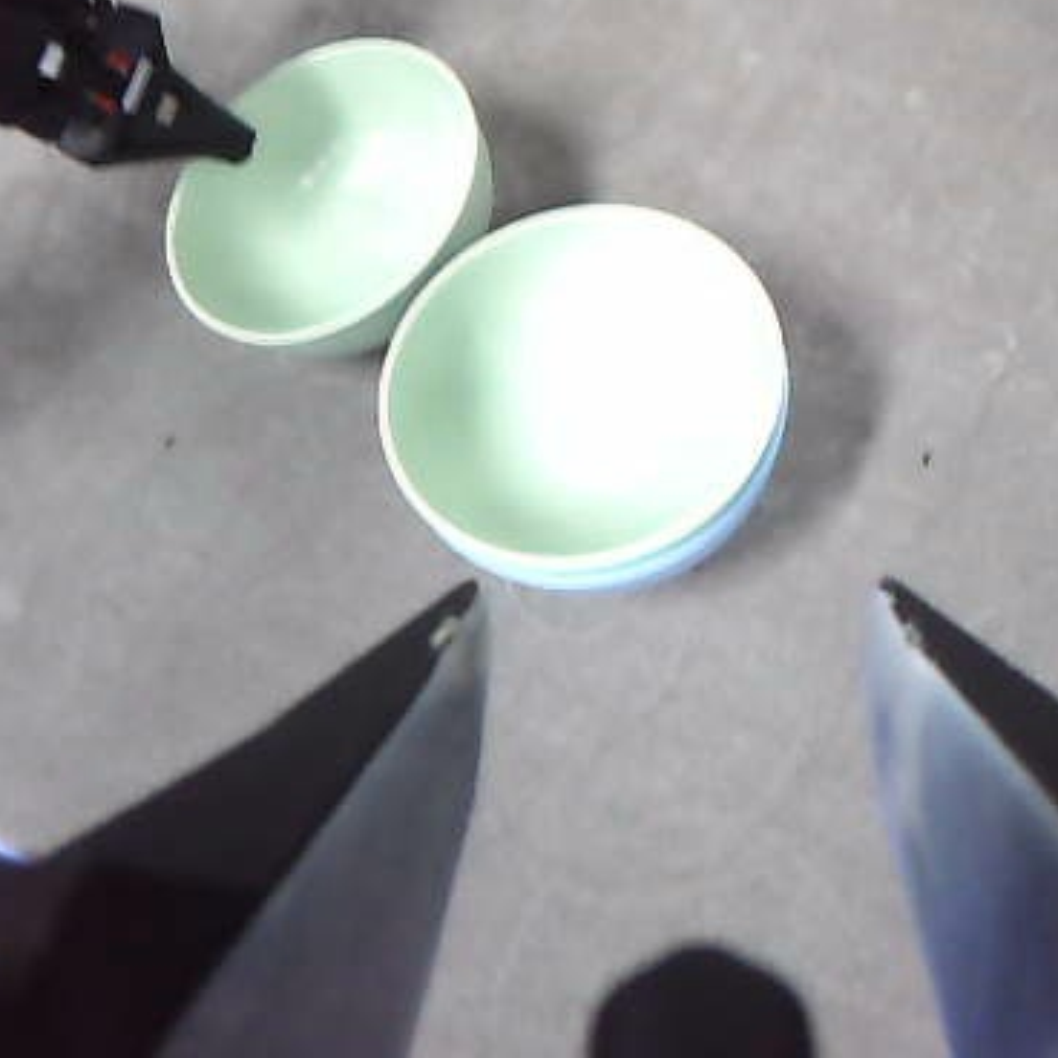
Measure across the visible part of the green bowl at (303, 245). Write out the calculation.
Real span ~ 14.1 cm
Edge pixels: (214, 329), (447, 67)
Span in pixels = sqrt((447 - 214)**2 + (329 - 67)**2) = 351 px
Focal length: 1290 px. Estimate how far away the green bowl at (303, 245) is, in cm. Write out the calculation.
Depth = focal length * real span / span in pixels = 1290 * 14.1 / 351 = 51.8 cm
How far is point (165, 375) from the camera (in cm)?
54.3
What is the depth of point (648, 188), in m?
0.548
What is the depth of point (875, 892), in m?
0.401
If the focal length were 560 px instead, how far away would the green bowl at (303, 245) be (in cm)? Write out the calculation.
Depth = focal length * real span / span in pixels = 560 * 14.1 / 351 = 22.5 cm
